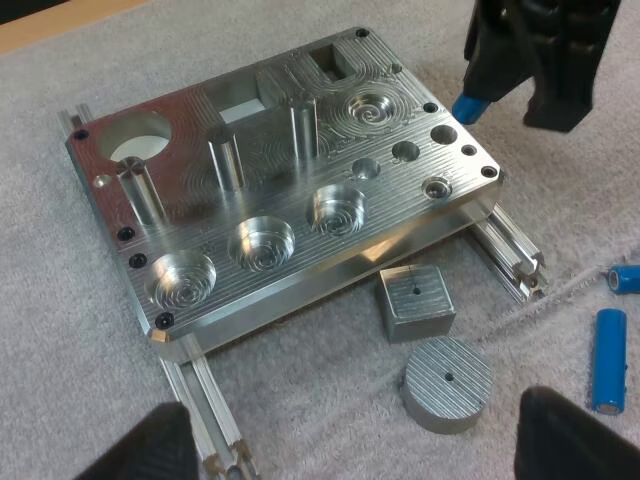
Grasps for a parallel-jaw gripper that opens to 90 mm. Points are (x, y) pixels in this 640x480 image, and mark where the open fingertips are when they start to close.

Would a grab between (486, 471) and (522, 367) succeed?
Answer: No

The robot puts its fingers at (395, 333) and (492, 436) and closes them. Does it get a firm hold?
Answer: No

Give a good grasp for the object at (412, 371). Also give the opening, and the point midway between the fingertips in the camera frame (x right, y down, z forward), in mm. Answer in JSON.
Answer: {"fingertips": [[388, 368], [501, 416]], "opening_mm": 71, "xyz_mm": [67, 85, 368]}

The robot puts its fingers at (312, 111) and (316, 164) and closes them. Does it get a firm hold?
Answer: Yes

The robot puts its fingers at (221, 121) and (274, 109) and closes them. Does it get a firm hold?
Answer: No

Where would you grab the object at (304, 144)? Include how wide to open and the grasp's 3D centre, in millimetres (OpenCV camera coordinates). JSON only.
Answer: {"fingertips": [[276, 143], [331, 132]], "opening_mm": 36, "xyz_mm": [-19, -74, 399]}

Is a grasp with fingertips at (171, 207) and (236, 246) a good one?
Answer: No

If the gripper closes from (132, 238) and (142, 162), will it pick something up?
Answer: Yes

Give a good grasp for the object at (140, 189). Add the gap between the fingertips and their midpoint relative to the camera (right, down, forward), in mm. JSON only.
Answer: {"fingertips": [[113, 210], [175, 187]], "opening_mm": 39, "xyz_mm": [-114, -32, 371]}

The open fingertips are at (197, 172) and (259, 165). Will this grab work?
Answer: Yes

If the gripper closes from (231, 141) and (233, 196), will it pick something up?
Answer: Yes

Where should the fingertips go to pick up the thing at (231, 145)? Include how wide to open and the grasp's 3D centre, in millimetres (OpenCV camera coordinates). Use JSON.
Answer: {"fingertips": [[198, 174], [257, 162]], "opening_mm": 38, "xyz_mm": [-66, -52, 385]}

